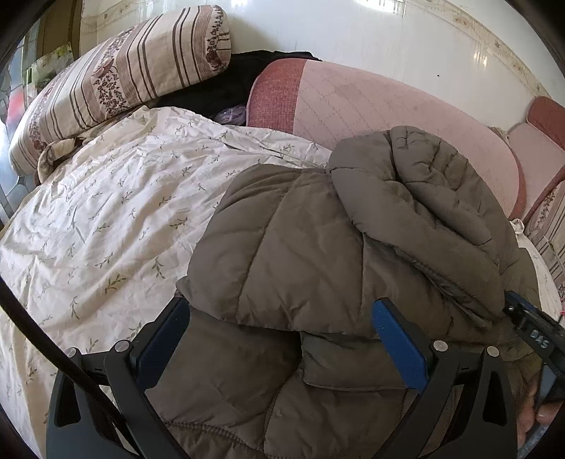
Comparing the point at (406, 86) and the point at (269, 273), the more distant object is the point at (406, 86).
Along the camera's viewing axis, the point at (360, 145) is 21.1 cm out.
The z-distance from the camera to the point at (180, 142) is 34.1 cm.
